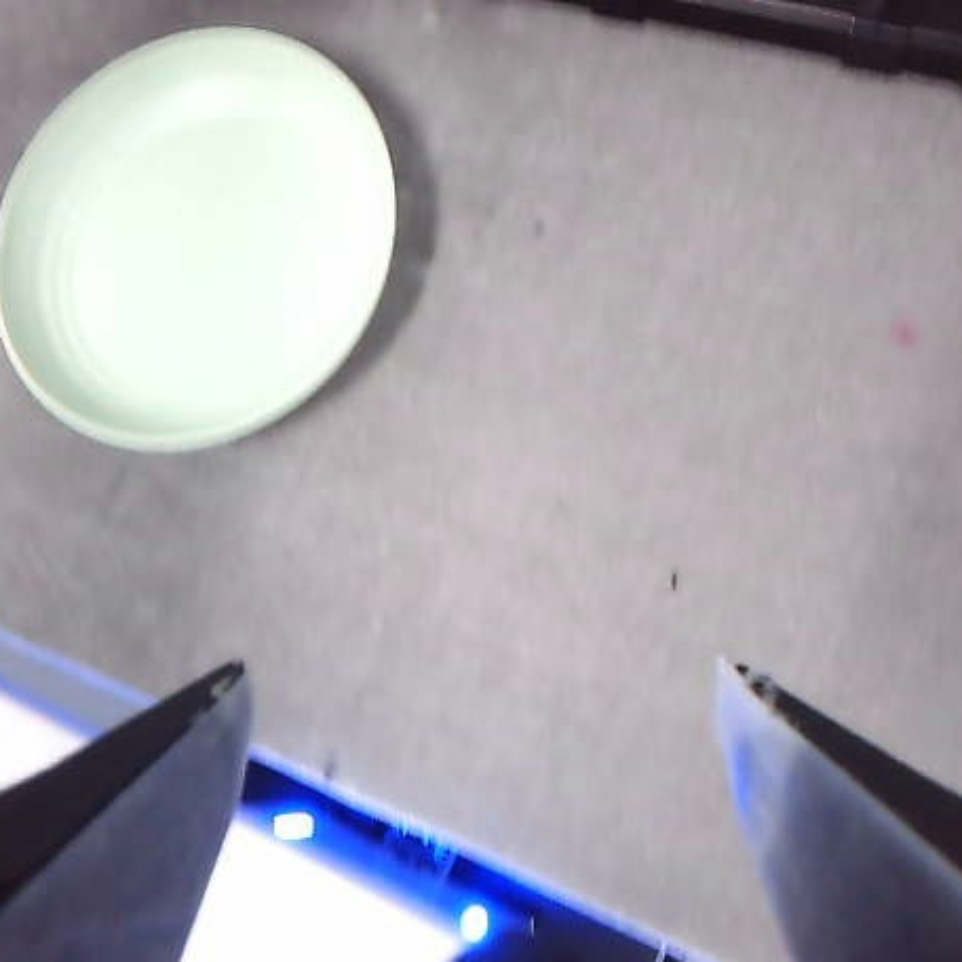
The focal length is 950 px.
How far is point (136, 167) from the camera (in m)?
0.472
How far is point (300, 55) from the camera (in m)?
0.434
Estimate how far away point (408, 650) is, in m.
0.400
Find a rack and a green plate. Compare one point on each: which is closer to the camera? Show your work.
Rack: pixel (868, 32), depth: about 38.4 cm
Green plate: pixel (193, 235), depth: about 45.8 cm
Comparison: 38.4 < 45.8
Answer: rack
